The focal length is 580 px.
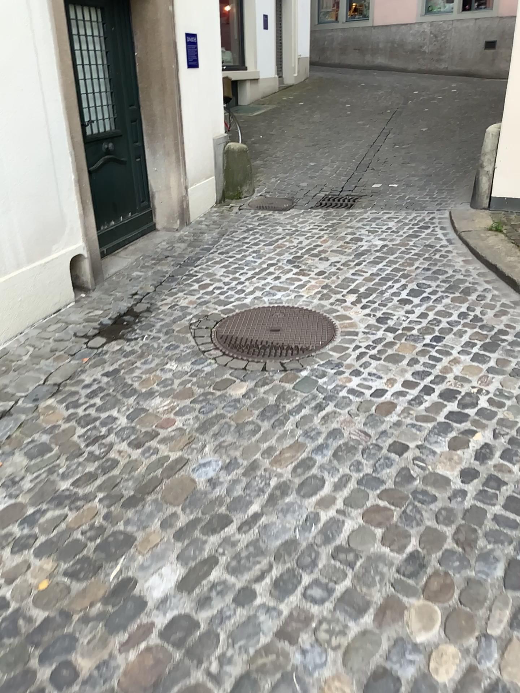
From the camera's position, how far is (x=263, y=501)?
2.05 meters

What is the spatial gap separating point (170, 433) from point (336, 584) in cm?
102

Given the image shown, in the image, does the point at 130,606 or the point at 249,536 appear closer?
the point at 130,606

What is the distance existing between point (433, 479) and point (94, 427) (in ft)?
4.66

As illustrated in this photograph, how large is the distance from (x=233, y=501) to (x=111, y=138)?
347 cm

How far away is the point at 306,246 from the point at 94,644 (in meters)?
3.58

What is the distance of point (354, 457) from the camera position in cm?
225

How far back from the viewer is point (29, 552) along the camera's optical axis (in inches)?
74.2

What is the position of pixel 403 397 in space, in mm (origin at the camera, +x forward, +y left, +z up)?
(2613, -657, -268)

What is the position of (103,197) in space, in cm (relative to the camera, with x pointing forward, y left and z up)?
(453, 123, 111)

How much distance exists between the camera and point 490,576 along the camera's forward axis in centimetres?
171

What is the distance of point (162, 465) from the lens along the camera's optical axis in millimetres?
2260

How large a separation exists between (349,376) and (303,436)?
537mm

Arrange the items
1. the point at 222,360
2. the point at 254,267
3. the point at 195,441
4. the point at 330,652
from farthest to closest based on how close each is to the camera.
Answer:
the point at 254,267
the point at 222,360
the point at 195,441
the point at 330,652

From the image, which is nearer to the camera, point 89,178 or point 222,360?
point 222,360

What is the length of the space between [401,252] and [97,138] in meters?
2.50

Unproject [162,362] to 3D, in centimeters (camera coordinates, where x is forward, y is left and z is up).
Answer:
(303, 51, -13)

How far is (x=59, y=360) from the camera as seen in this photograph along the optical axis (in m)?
3.08

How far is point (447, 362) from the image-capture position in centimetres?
288

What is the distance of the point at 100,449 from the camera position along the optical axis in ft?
7.77

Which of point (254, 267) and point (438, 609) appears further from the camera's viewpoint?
point (254, 267)

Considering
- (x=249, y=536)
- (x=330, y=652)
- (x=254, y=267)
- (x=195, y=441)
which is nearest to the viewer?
(x=330, y=652)

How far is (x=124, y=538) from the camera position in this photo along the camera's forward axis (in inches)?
75.4
